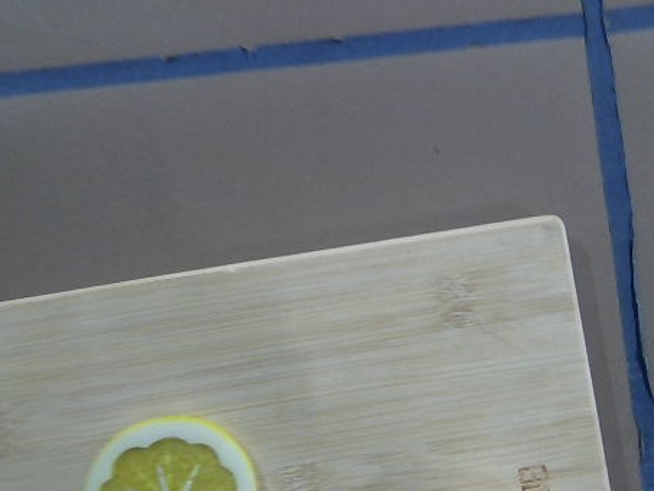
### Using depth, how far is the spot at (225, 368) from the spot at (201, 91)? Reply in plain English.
roughly 0.106 metres

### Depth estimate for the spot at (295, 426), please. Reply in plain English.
0.234 metres, roughly.

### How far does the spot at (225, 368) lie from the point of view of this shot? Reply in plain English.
That's 0.237 metres.

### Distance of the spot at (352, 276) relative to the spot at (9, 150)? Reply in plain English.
Straight line: 0.140 metres.

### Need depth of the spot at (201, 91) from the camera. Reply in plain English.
About 0.260 metres.

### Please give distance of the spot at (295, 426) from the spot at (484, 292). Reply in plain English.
Approximately 0.082 metres.

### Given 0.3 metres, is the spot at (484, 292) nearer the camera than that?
Yes

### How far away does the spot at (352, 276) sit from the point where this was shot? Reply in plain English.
0.239 metres or so.

